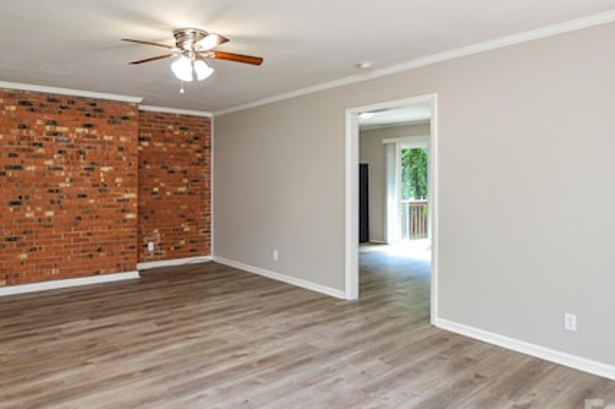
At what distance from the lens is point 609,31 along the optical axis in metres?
3.09

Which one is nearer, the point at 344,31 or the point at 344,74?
the point at 344,31

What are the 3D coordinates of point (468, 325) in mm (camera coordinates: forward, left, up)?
(3963, -1356, -1025)

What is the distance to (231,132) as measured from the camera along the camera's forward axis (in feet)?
21.7

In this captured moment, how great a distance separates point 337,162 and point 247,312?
1.93 metres

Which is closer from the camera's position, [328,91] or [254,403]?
[254,403]

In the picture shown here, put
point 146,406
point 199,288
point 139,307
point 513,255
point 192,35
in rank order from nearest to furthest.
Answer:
point 146,406
point 192,35
point 513,255
point 139,307
point 199,288

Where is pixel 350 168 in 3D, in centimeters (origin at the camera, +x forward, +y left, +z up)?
(497, -46, 41)

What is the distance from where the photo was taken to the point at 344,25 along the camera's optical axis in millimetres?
3152

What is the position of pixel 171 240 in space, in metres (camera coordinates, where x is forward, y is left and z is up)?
(6.70, 2.13, -0.55)

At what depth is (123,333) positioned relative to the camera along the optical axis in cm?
377

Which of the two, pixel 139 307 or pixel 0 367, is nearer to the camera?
pixel 0 367

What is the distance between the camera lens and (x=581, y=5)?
9.53 ft

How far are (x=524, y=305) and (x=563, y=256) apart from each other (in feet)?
1.62

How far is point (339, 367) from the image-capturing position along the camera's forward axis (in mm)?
3237

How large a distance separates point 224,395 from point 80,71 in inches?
136

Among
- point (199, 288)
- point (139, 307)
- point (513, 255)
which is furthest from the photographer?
point (199, 288)

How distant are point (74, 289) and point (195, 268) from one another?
181 cm

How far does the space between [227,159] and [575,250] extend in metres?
4.78

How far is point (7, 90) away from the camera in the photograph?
4.70 meters

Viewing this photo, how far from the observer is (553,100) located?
11.0 ft

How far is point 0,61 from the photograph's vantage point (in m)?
3.84

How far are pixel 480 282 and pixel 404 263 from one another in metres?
3.49
